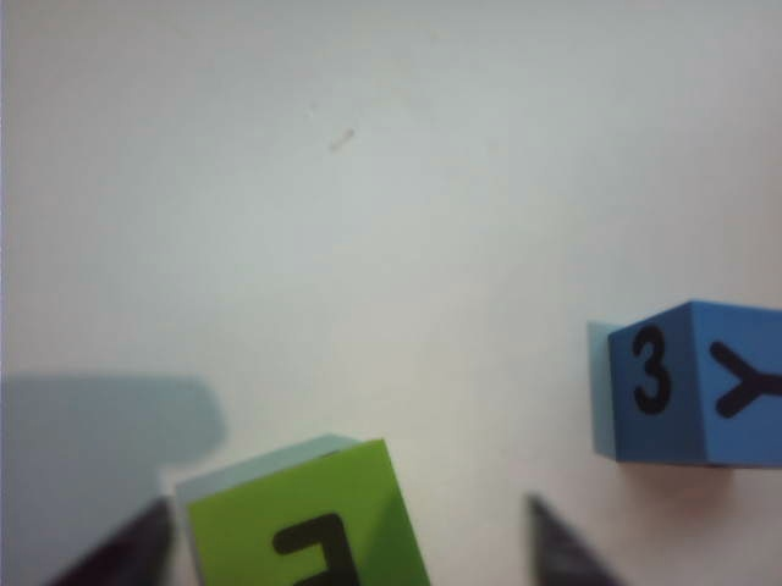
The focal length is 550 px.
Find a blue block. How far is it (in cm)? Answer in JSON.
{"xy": [697, 369], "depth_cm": 17.3}
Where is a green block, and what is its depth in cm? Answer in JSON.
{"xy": [324, 521], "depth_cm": 14.0}
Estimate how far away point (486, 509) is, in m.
0.197
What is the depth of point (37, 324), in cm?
18.9
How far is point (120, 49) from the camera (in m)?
0.225
